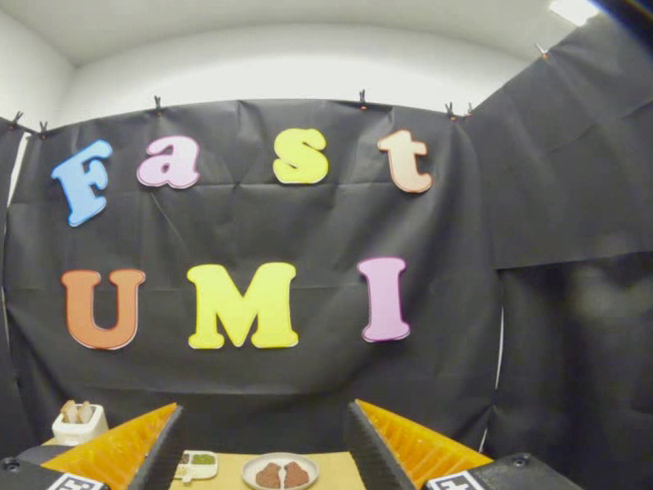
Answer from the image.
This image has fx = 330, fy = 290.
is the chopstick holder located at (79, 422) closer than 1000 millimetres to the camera Yes.
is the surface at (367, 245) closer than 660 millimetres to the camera No.
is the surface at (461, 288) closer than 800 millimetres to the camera No.
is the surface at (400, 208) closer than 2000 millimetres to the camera Yes.
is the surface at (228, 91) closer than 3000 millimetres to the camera Yes.
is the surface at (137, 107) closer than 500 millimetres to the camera No.
